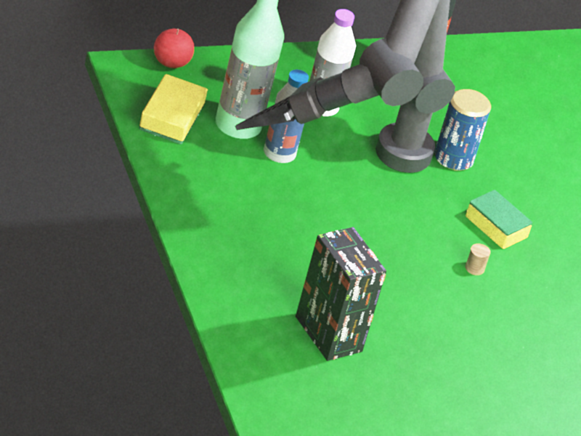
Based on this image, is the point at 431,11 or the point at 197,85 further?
the point at 197,85

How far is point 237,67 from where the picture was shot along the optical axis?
4.120m

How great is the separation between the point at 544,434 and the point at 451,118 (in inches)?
23.61

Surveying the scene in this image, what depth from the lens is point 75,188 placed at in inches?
209.10

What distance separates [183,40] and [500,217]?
59.5cm

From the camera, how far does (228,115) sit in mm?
4181

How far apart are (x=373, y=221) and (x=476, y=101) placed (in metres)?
0.265

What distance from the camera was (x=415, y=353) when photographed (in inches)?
154.00

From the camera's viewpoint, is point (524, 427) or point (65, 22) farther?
point (65, 22)

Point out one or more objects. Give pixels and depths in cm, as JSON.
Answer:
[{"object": "cylinder", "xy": [477, 259], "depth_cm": 404.8}, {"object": "can", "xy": [462, 129], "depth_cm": 418.8}]

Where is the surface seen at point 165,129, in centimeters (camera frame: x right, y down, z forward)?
(-19.6, -13.9, 415.3)

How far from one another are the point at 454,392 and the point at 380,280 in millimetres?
212

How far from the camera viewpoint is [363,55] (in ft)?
12.886

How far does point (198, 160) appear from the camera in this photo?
163.13 inches

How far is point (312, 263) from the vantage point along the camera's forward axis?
3840 mm

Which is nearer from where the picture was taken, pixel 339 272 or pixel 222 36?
pixel 339 272

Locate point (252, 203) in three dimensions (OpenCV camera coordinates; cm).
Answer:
(-5.9, -2.3, 409.2)

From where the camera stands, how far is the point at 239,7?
586.6 cm
